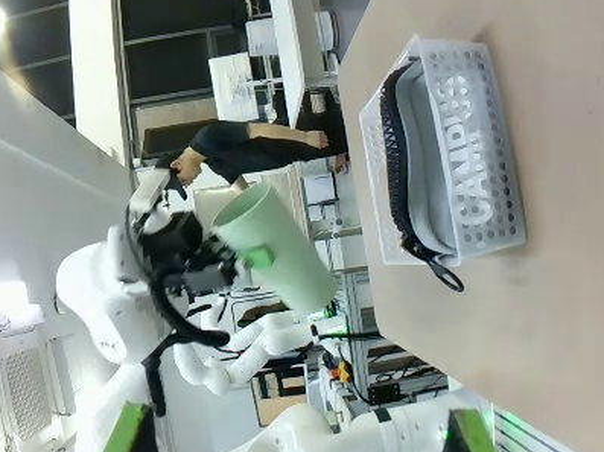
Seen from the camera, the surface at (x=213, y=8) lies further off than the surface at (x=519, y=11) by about 5.051 metres.
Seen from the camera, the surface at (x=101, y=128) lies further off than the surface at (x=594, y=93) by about 5.116 metres.
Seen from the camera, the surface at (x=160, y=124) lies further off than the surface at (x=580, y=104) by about 5.442 metres.
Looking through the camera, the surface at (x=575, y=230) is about 0.459 metres away.
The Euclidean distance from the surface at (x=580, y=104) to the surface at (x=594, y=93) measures 0.026 metres.
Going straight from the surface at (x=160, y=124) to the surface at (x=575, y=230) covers 5.774 metres.
